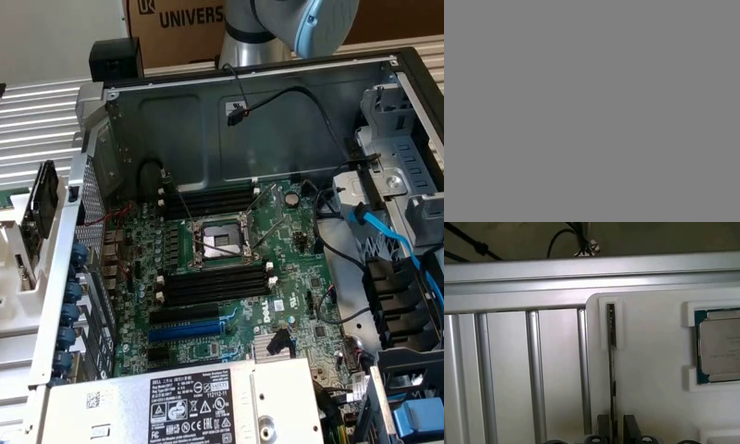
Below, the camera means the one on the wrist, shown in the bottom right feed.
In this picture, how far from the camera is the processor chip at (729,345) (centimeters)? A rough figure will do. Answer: About 15 cm
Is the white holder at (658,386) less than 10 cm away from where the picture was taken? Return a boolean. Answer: False
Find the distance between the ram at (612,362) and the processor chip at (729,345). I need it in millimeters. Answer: About 81 mm
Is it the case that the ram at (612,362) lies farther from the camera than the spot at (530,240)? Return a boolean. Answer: False
